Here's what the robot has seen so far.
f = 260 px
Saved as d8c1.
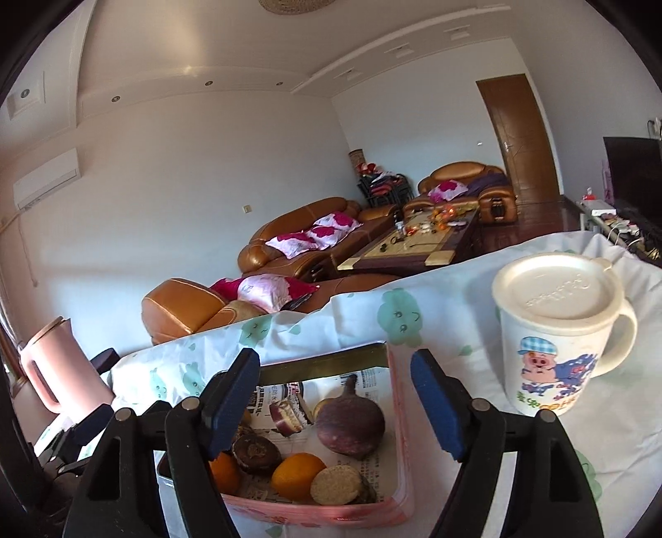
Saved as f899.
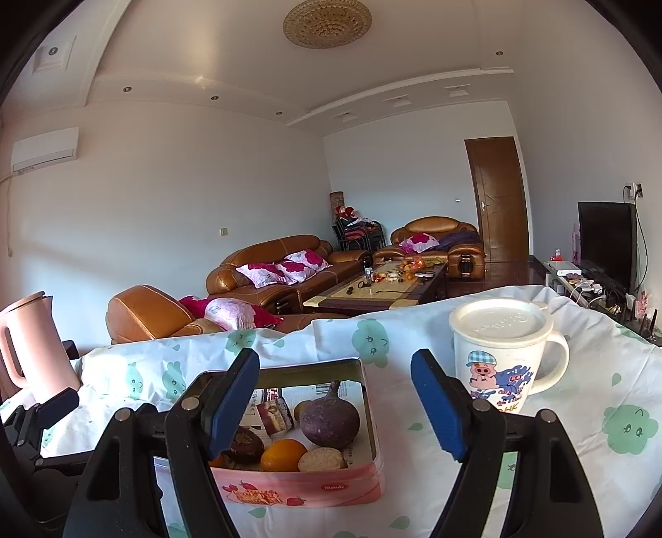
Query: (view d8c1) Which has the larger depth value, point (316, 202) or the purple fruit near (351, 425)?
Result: point (316, 202)
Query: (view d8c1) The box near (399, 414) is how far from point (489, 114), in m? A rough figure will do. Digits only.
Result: 4.4
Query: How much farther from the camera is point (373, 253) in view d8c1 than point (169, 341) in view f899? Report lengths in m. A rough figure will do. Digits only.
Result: 1.4
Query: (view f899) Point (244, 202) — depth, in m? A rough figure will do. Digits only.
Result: 3.0
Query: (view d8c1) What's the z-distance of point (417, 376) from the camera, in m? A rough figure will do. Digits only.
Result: 0.1
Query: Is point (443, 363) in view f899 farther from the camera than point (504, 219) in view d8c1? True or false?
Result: False
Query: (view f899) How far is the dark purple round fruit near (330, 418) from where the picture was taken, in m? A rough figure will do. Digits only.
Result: 0.2
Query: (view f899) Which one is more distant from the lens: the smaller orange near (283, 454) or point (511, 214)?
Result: point (511, 214)
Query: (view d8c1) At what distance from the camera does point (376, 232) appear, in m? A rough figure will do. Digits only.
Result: 2.9
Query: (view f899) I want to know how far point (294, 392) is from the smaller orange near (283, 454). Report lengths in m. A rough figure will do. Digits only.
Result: 0.1
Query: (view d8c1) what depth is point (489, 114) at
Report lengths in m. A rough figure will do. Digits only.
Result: 2.7
